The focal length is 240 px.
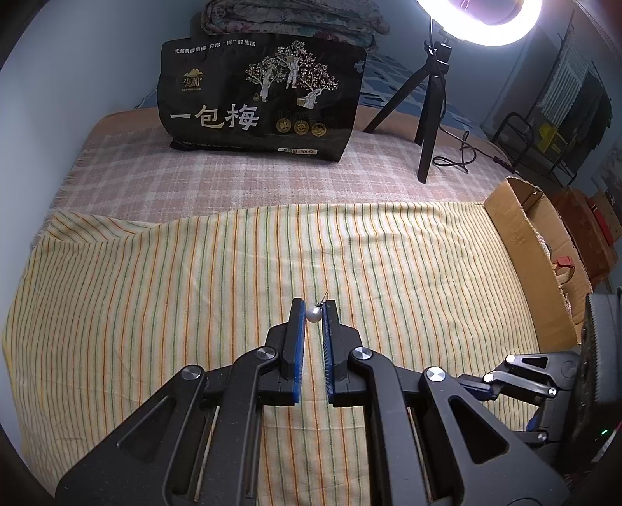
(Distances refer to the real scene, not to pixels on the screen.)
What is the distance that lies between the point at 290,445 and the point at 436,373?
122 mm

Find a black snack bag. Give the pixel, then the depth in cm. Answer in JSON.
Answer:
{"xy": [261, 93], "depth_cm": 21.7}

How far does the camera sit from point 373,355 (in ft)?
0.257

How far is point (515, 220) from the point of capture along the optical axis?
23.1 cm

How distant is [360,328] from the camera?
6.99 inches

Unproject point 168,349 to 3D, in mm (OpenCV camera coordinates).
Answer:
(-104, 75, 140)

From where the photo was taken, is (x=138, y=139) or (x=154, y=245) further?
(x=138, y=139)

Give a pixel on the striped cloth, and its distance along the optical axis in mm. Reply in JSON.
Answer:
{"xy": [195, 273], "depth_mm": 177}

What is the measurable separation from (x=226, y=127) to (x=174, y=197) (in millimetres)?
98

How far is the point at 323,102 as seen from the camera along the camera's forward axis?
227 millimetres

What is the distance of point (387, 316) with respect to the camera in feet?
0.611

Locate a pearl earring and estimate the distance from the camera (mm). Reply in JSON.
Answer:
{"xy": [313, 314], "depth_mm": 120}

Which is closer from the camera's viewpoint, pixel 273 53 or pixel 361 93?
pixel 273 53

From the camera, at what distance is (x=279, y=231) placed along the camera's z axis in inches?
8.42

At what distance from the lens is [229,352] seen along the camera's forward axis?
5.92 inches

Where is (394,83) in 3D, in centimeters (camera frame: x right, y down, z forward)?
(29.0, -56.4, 65.8)

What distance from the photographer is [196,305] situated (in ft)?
0.539

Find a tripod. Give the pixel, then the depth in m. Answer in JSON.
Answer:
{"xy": [428, 113], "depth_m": 0.262}

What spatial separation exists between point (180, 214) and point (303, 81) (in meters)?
0.186

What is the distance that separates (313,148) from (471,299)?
24.7 cm

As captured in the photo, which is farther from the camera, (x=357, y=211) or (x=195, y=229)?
(x=357, y=211)
